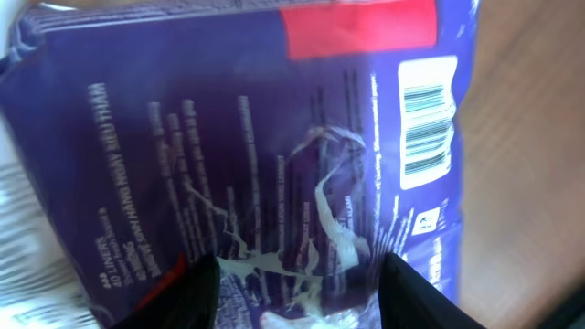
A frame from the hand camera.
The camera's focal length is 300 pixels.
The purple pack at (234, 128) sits 4.9 cm from the gripper's fingertips.
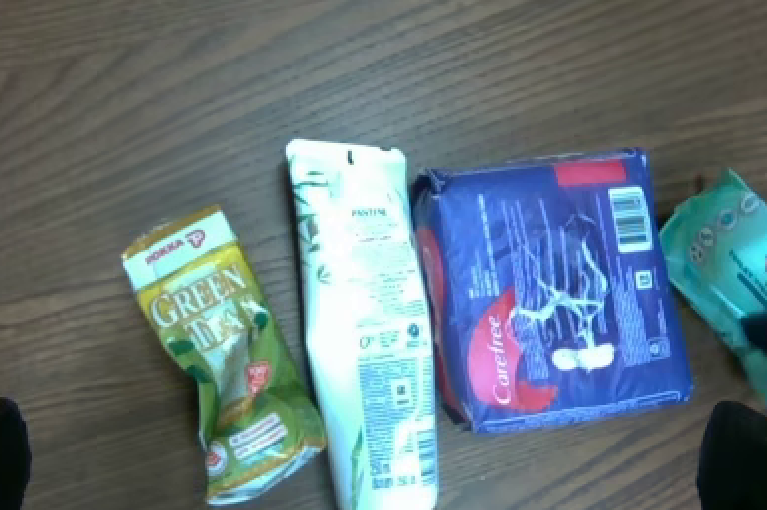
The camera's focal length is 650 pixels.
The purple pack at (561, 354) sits 23.6 cm from the gripper's fingertips.
